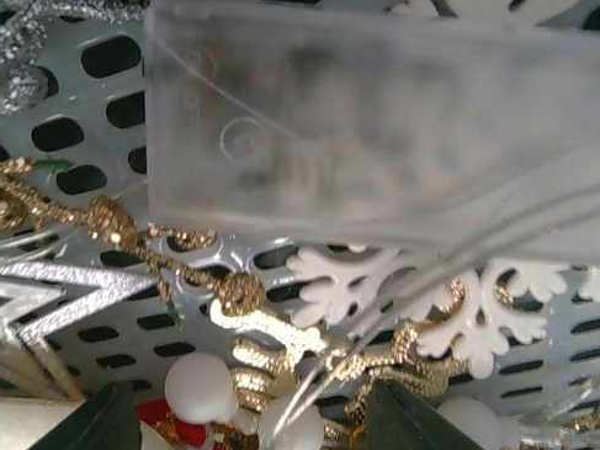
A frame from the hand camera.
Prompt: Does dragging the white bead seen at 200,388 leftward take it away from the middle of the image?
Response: yes

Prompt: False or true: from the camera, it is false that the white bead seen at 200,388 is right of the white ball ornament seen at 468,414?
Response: true

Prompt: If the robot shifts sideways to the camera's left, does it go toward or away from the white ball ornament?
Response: away from

